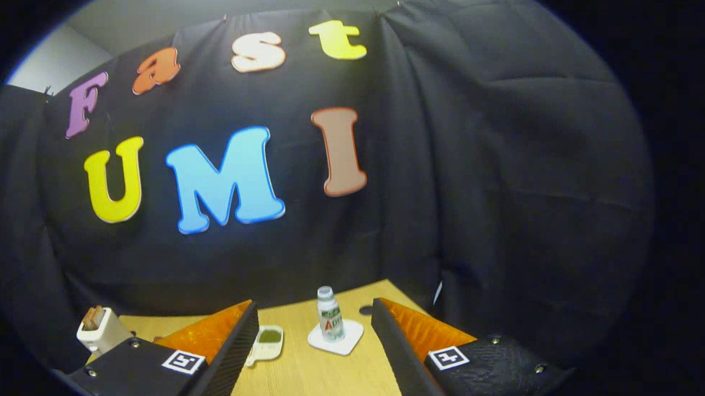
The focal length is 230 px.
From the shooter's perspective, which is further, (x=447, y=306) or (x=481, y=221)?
(x=447, y=306)

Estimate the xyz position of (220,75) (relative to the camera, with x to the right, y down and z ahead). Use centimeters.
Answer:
(-36.0, -42.3, 49.6)

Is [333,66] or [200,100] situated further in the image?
[333,66]

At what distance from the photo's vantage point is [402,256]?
30.37 inches

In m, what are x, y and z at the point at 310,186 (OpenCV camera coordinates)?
(-0.119, -0.037, 0.648)

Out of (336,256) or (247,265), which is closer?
(247,265)

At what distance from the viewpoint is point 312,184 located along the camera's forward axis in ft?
2.131

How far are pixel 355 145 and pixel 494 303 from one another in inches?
28.70

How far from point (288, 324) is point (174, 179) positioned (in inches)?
23.10

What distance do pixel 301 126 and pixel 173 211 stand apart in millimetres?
461

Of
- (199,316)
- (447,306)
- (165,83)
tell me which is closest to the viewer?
(165,83)

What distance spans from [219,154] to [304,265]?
45.6 cm

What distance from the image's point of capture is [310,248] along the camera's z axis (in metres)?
0.677

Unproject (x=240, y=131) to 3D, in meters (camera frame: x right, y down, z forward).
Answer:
(-0.296, -0.214, 0.547)

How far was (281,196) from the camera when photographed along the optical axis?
618mm

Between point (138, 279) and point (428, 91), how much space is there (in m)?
1.167

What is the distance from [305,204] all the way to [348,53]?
23.02 inches

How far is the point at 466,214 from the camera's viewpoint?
623 millimetres

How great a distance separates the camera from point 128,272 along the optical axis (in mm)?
443

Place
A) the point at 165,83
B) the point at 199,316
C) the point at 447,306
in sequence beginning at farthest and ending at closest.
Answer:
the point at 447,306
the point at 199,316
the point at 165,83

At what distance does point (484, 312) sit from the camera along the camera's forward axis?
0.572 meters

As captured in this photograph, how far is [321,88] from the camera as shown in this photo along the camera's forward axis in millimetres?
606

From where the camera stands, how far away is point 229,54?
491 millimetres
